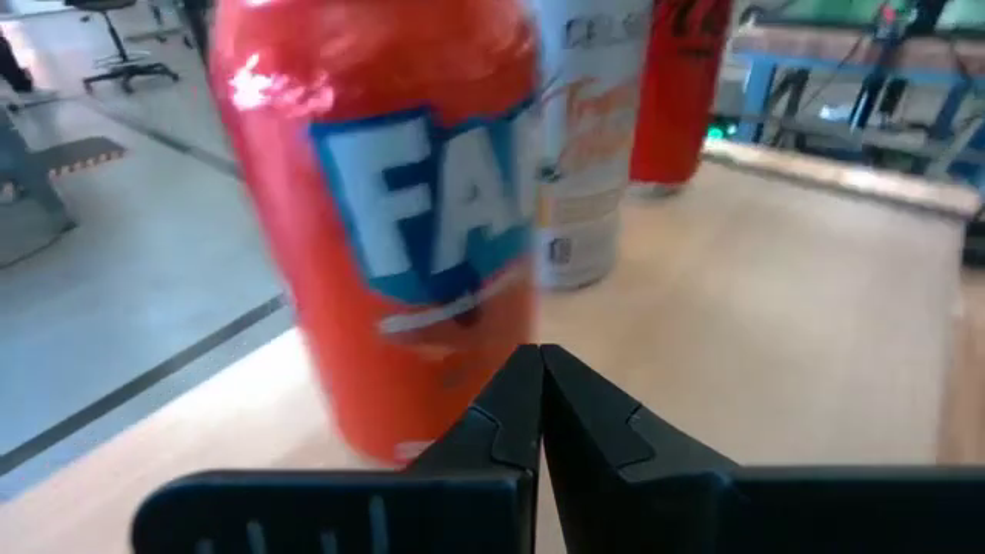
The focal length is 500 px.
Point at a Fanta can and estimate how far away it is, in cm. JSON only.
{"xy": [374, 90], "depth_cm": 7.8}
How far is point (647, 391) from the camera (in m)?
0.163
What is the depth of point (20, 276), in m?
1.987
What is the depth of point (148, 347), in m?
1.644
